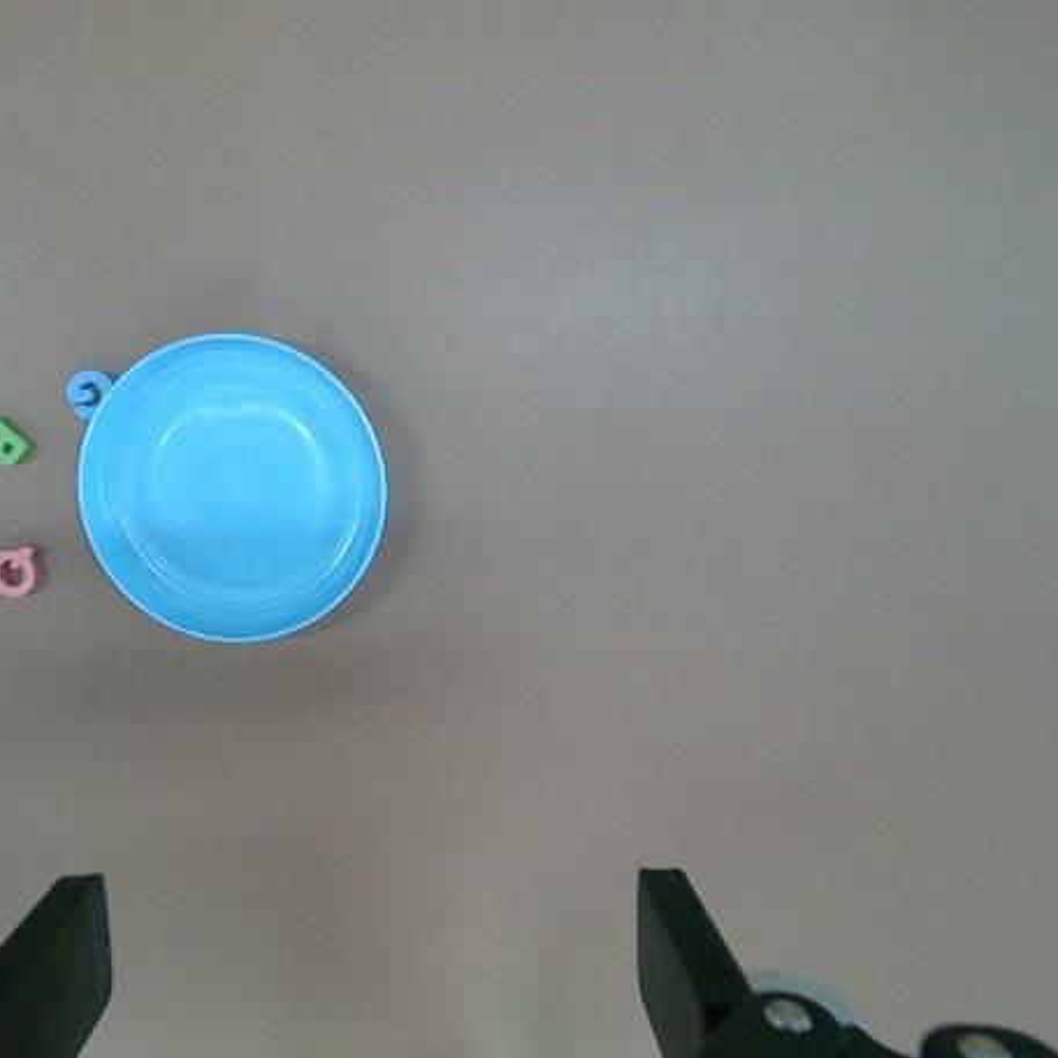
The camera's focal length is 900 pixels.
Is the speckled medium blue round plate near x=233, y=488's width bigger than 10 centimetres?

Yes.

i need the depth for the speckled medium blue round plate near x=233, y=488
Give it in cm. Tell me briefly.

The speckled medium blue round plate near x=233, y=488 sits about 59.4 centimetres away.

